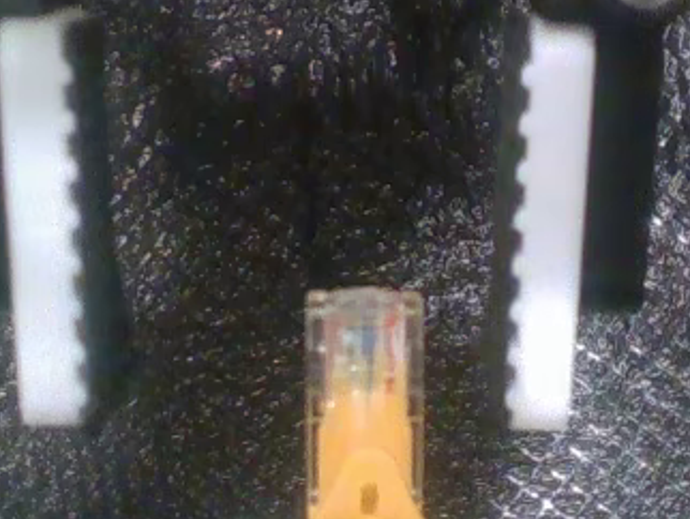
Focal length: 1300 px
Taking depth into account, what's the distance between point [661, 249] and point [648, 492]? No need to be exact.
Around 7 cm, point to point.
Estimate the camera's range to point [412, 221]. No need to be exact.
Looks like 41 cm.
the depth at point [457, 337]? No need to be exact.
The depth is 40 cm.
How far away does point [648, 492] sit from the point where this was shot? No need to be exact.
Close to 39 cm.
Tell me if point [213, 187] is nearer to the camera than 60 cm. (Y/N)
Y.
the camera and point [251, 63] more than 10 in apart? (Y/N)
Y.
